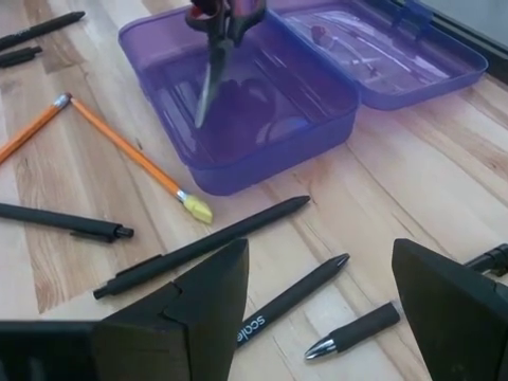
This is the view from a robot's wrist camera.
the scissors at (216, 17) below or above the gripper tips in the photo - Above
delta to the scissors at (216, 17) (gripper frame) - Left 0.077 m, up 0.095 m, forward 0.243 m
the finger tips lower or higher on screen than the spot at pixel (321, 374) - Higher
